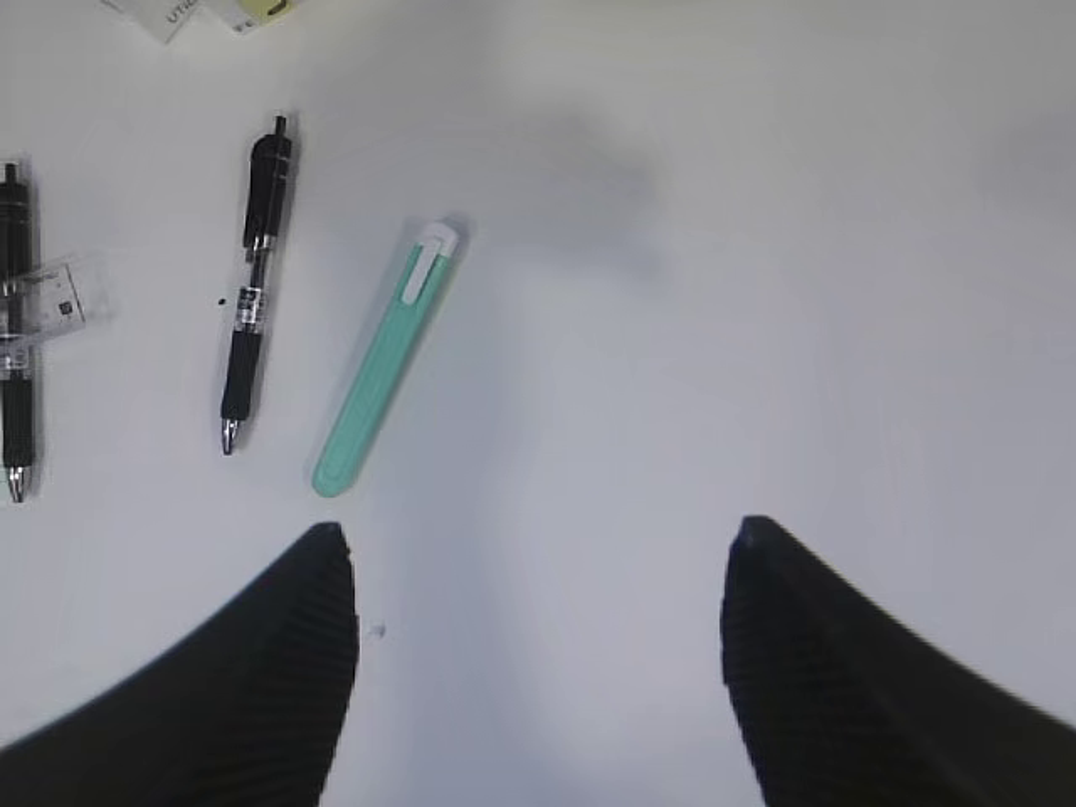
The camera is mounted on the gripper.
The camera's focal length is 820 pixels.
Prompt: How long do you think the teal knife is in cm? Format: JSON
Response: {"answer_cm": 13}

Prompt: check: width of the teal knife < 4 cm? Format: JSON
Response: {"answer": true}

Prompt: I want to know how far the teal knife is from the camera. In cm, please. Format: JSON
Response: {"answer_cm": 35}

